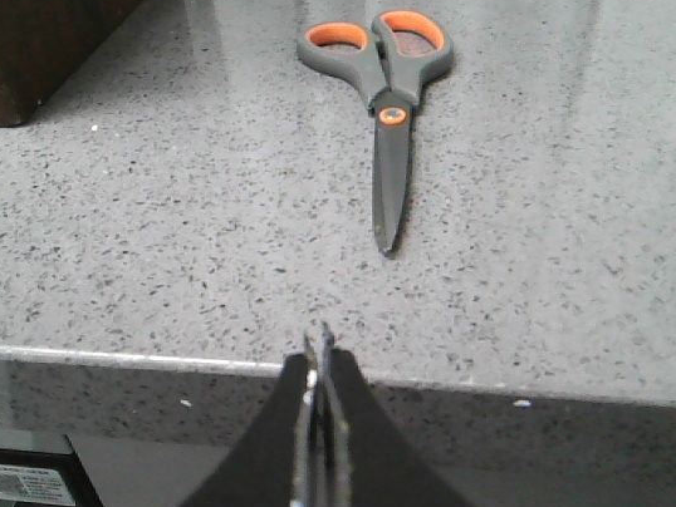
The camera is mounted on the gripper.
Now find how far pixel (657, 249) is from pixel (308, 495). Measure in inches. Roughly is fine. 7 in
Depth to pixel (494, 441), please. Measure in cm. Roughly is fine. 17 cm
